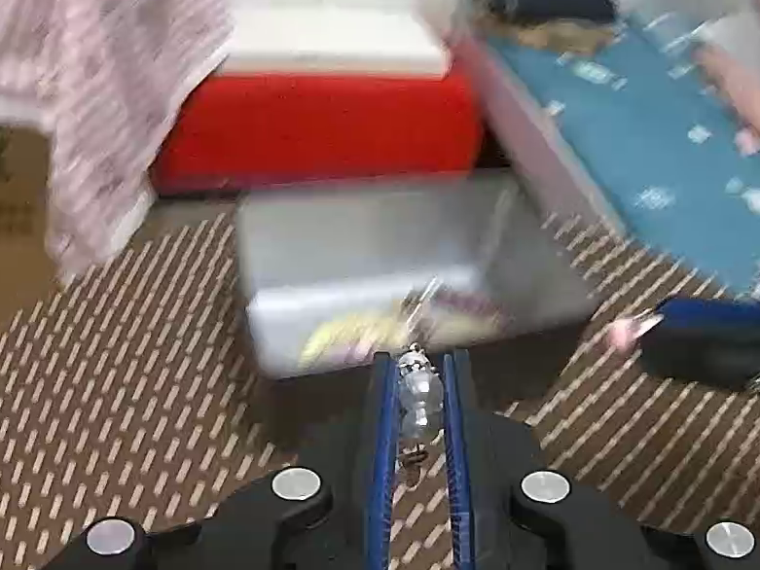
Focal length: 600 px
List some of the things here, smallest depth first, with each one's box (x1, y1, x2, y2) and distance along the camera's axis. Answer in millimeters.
- metal storage box: [236, 172, 596, 428], 294 mm
- red box: [151, 65, 484, 194], 1268 mm

